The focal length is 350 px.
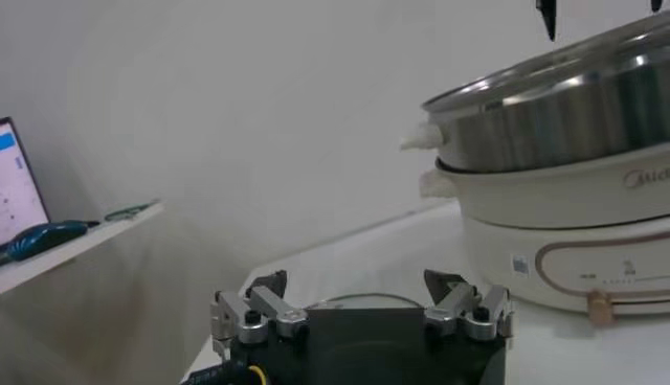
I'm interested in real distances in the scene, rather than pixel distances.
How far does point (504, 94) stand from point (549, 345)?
213 millimetres

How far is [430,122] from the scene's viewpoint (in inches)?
14.64

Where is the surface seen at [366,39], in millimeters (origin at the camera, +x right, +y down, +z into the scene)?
(60, -300, 649)

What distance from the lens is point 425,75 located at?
65.5 cm

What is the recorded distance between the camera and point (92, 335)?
34.97 inches

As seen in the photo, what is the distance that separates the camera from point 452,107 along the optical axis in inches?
12.68

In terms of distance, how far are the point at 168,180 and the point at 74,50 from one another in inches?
12.60

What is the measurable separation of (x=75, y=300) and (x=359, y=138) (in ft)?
2.686

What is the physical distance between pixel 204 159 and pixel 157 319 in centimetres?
43.5

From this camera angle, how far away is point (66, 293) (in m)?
0.863

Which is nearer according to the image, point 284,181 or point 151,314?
point 284,181

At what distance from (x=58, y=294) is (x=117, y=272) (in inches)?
7.34

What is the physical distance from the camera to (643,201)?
24.8 centimetres

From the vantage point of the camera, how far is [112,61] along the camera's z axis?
70.7cm

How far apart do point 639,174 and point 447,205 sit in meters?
0.455

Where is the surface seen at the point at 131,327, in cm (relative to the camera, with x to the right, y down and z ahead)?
(-51.8, 33.0, 87.1)

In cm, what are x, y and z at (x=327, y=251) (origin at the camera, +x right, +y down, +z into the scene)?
(-1.6, 10.8, 70.0)

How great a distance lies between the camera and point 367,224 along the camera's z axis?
742 millimetres

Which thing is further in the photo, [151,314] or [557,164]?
[151,314]

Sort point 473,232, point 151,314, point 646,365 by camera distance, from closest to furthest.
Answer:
1. point 646,365
2. point 473,232
3. point 151,314

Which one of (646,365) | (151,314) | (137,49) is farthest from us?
(151,314)

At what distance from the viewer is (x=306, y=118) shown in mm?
699
